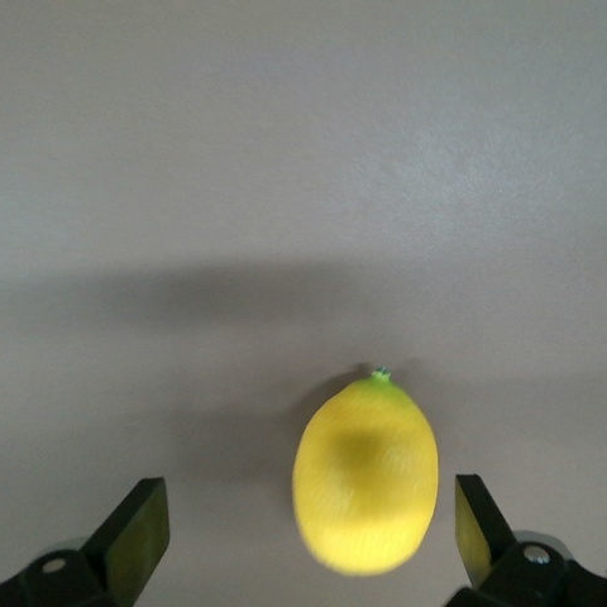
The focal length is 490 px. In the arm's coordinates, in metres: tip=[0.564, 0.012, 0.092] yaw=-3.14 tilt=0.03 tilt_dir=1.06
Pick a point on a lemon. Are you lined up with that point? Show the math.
Lemon: at (364, 467)
Where the gripper would land: (321, 418)
Error right in the picture ≈ 0.019 m
Error up in the picture ≈ -0.015 m
Picture right, in the arm's axes = (cos(yaw), sin(yaw)) = (cos(-3.14), sin(-3.14)) = (-1.000, -0.002)
Picture up, in the arm's axes = (-sin(yaw), cos(yaw)) = (0.002, -1.000)
Move = error right × picture right + error up × picture up = 0.019 × (-1.000, -0.002) + (-0.015) × (0.002, -1.000) = (-0.019, 0.015) m
Goal = tip + move = (0.564, 0.012) + (-0.019, 0.015) = (0.545, 0.027) m
Length of the move = √((-0.019)² + 0.015²) = 0.024 m
Lined up (within 0.02 m)? 0.024 ≥ 0.02, so no
